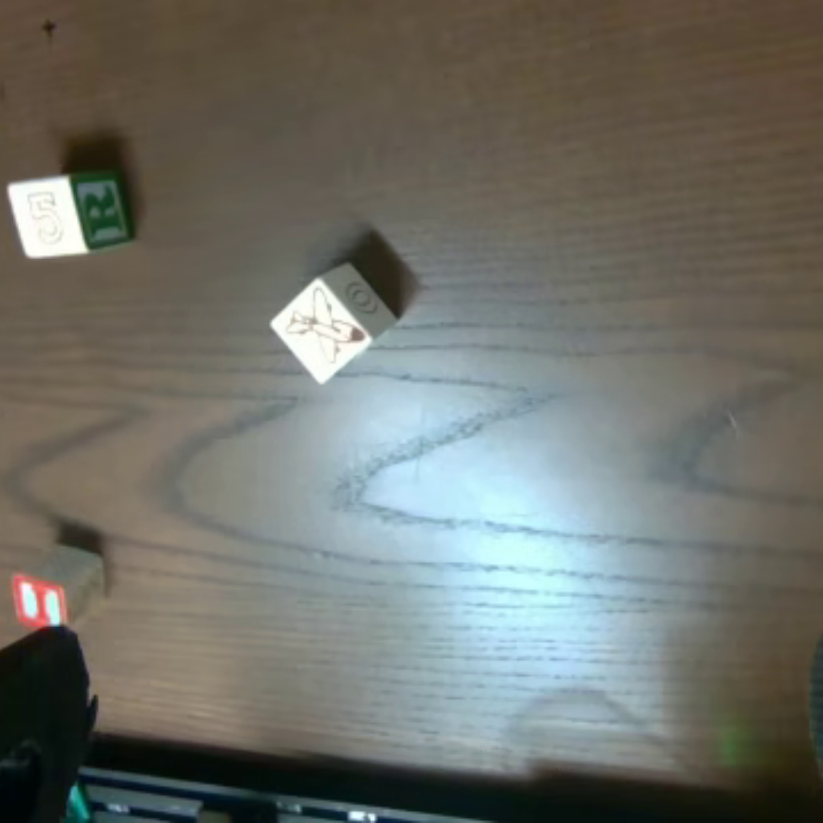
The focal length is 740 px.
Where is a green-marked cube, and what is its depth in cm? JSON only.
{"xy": [69, 206], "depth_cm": 28.3}
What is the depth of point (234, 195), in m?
0.30
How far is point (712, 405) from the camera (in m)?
0.27
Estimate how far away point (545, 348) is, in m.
0.28
